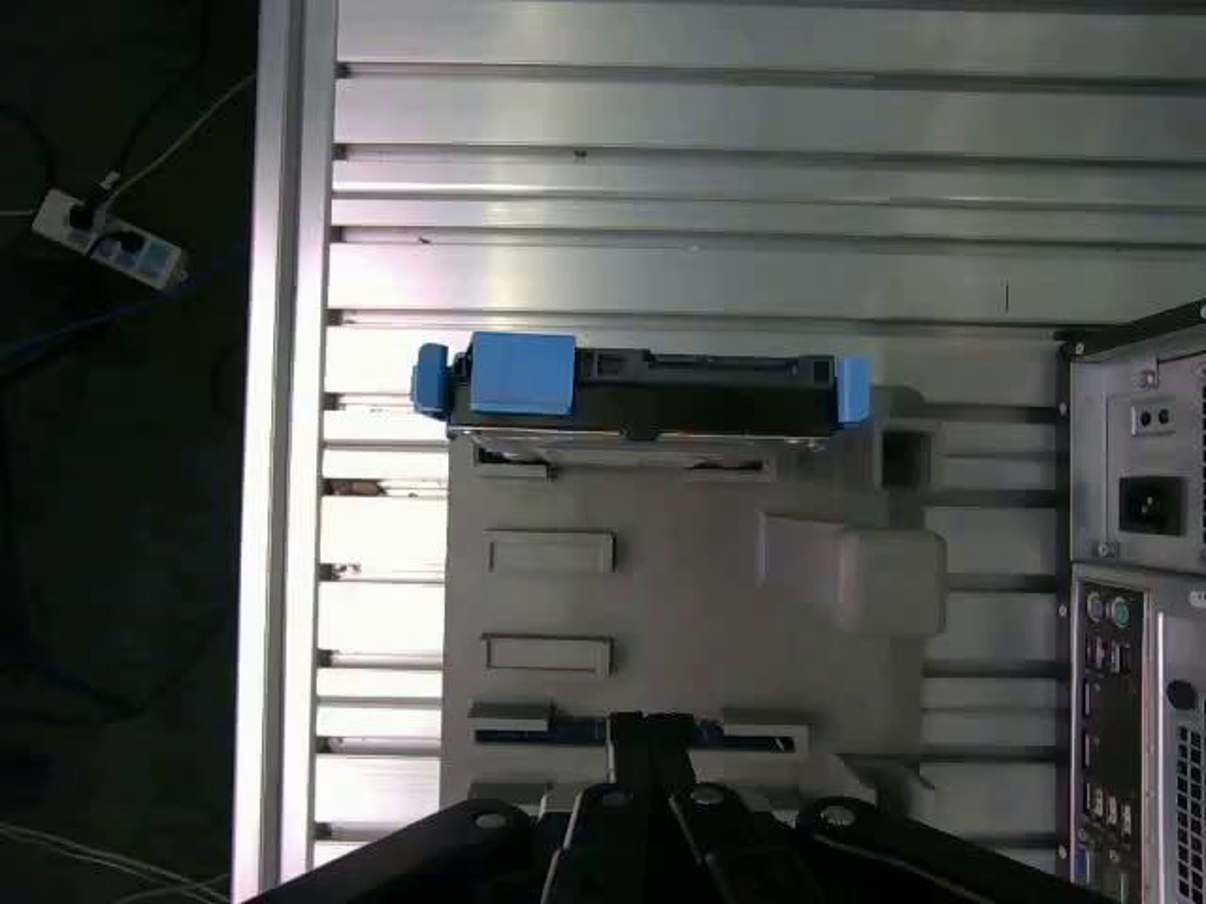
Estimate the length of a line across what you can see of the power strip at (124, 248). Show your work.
True size ≈ 22.5 cm
Edges: (39, 208), (184, 276)
Size in the image = √((184 − 39)² + (276 − 208)²) = 160 px
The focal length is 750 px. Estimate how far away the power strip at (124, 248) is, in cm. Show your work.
Depth = focal length × true size ÷ size in the image = 750 × 22.5 ÷ 160 = 105.5 cm
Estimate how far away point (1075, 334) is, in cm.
33.8
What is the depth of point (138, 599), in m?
1.126
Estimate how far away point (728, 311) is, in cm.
33.9
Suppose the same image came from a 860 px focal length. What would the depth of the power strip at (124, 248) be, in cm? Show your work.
Depth = focal length × true size ÷ size in the image = 860 × 22.5 ÷ 160 = 120.9 cm
